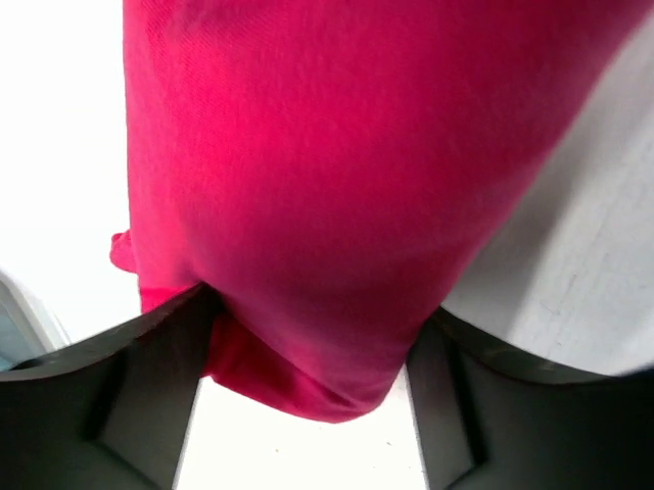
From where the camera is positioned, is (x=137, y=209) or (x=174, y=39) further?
(x=137, y=209)

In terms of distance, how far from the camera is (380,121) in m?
0.082

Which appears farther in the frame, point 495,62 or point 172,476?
point 172,476

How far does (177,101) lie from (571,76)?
0.085 meters

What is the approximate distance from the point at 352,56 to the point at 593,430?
0.237ft

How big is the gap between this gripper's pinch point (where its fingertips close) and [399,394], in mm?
79

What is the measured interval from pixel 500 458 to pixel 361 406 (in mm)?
81

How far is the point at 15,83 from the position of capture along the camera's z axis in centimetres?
17.7

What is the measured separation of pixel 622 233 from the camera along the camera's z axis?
106 millimetres

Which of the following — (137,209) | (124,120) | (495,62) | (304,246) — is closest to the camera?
(495,62)

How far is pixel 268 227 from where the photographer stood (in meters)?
0.101

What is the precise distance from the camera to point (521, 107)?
0.080 metres

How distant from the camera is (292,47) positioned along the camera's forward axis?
3.16 inches

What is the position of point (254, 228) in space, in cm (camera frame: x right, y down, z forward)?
(-1.6, -0.5, 10.2)

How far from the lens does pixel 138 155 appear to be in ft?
0.369

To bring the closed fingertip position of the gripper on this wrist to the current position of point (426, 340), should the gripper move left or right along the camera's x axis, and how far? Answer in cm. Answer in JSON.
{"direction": "right", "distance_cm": 3.5}

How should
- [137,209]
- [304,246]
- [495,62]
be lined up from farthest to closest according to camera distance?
[137,209] → [304,246] → [495,62]

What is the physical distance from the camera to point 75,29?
0.145 m

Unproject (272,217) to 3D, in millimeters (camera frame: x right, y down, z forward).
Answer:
(-12, -8, 99)

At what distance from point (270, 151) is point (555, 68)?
60 mm

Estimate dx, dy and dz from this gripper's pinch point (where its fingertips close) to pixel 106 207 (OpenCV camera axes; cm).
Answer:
(-10.2, -3.8, 5.3)

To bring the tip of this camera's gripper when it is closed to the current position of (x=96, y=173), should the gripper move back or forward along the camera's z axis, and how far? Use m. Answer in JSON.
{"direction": "forward", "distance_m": 0.039}

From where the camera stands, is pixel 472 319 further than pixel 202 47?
Yes

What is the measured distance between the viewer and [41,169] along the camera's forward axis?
0.207 m

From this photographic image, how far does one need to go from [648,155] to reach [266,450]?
0.293 m

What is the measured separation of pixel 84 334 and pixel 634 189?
0.355 m

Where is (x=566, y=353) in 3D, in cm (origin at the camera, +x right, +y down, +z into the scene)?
(8.5, 3.6, 13.6)
